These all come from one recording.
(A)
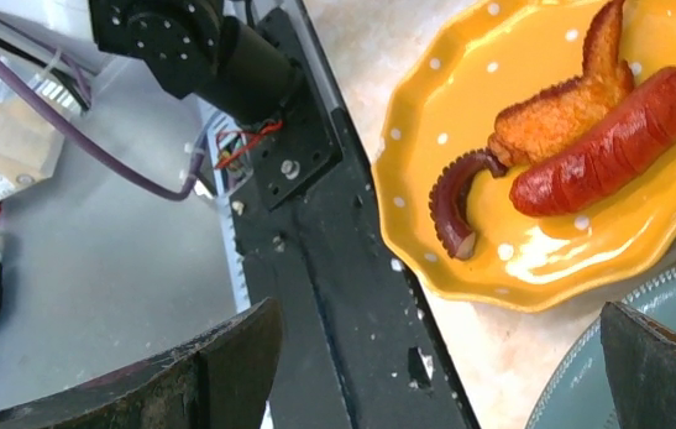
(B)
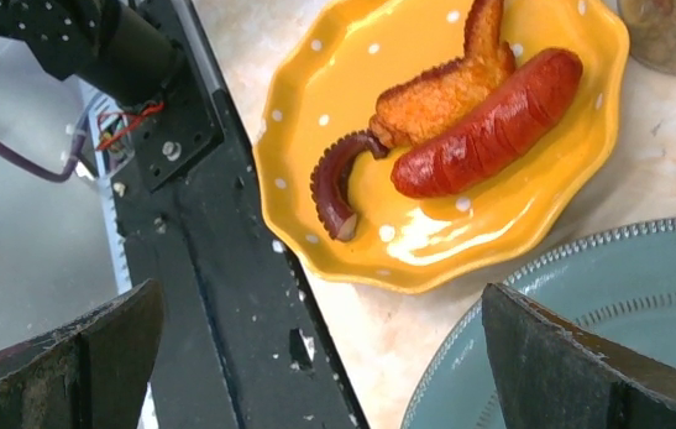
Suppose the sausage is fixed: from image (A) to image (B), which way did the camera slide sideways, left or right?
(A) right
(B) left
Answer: A
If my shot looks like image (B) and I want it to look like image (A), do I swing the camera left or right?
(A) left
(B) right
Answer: A
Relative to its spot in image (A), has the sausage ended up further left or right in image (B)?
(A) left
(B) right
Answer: A
